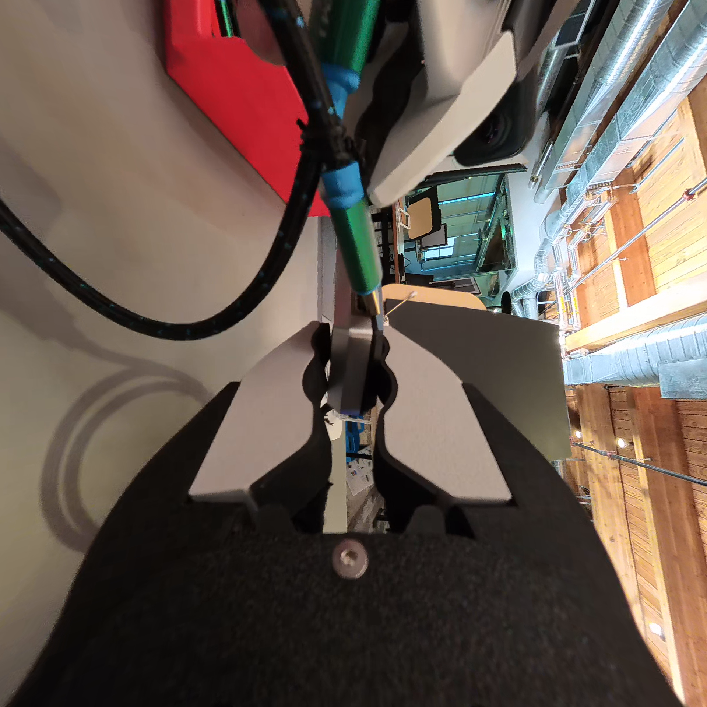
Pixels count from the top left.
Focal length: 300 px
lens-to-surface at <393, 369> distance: 10 cm.
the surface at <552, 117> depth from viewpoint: 498 cm.
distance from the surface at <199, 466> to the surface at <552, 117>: 716 cm.
